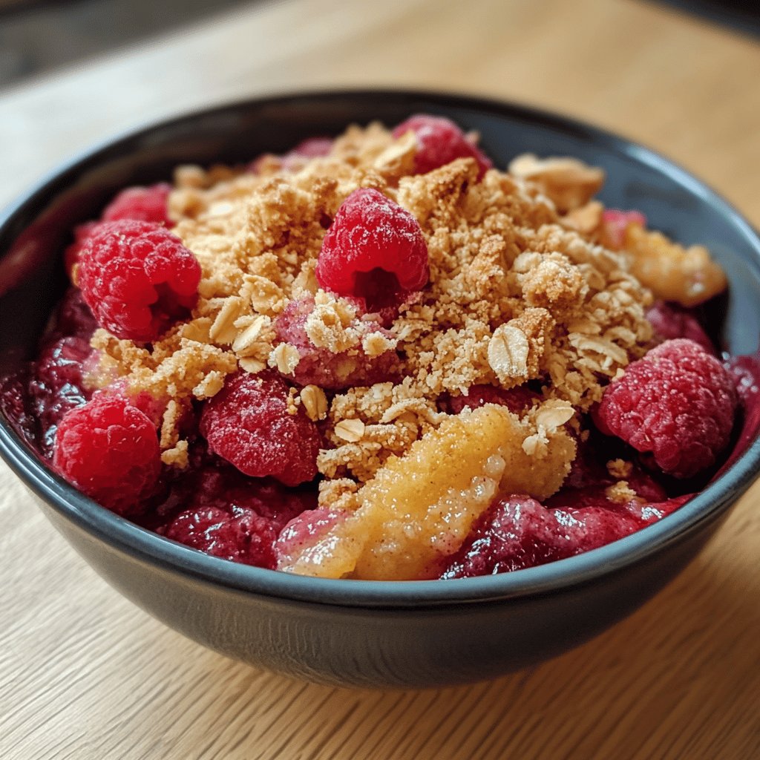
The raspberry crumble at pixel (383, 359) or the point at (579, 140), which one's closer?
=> Between the point at (579, 140) and the raspberry crumble at pixel (383, 359), the one that comes first in depth is the raspberry crumble at pixel (383, 359).
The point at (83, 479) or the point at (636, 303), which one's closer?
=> Between the point at (636, 303) and the point at (83, 479), the one that comes first in depth is the point at (83, 479).
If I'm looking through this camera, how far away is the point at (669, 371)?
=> The camera is separated from the point at (669, 371) by 22.5cm.
